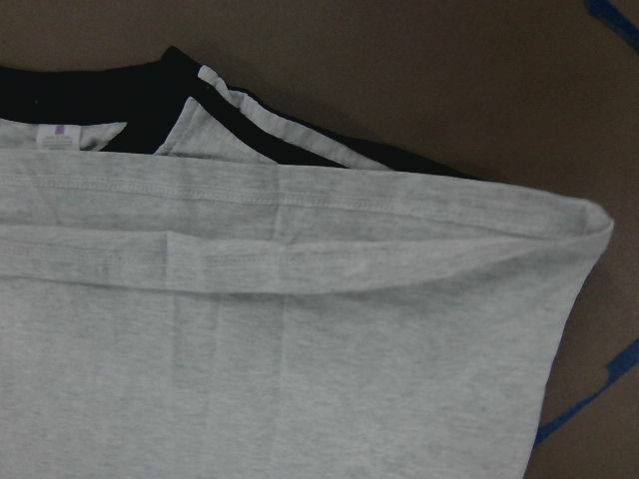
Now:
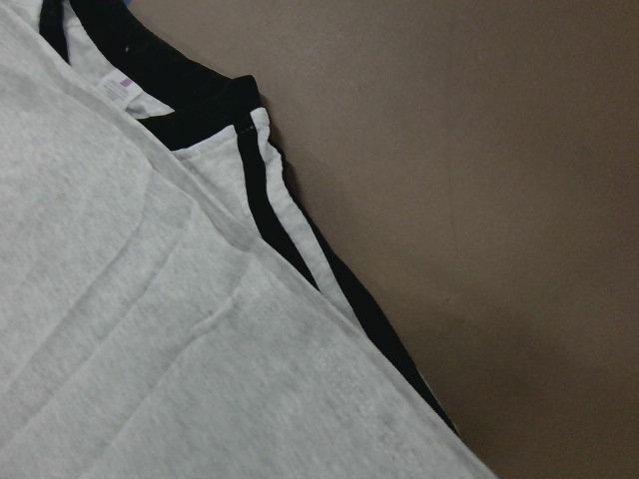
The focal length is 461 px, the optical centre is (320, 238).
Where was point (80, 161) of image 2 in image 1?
out of view
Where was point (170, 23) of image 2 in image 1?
out of view
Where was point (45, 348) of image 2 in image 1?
out of view
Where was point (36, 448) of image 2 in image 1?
out of view
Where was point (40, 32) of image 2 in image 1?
out of view
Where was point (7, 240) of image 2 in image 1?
out of view
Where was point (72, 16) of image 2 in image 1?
out of view
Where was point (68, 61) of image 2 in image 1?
out of view
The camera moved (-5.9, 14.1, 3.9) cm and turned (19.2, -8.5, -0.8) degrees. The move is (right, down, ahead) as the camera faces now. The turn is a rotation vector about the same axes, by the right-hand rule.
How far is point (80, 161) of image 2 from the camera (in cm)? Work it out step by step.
Same point in image 1: out of view, so can't triangulate
Estimated depth ≈ 26.1 cm
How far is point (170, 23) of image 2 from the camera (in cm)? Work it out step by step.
Same point in image 1: out of view, so can't triangulate
Estimated depth ≈ 26.4 cm
